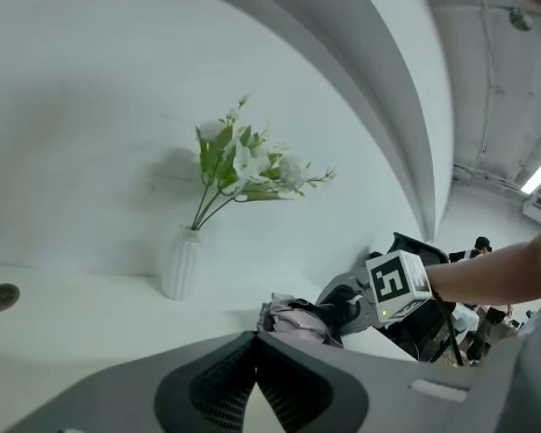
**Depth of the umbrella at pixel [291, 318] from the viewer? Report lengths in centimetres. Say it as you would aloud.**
Twenty-three centimetres

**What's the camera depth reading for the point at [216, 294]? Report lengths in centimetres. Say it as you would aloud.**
Thirty-one centimetres

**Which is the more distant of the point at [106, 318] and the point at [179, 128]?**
The point at [179, 128]

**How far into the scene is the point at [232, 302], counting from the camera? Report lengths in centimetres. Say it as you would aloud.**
Thirty centimetres

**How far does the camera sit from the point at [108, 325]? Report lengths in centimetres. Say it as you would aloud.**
Fourteen centimetres

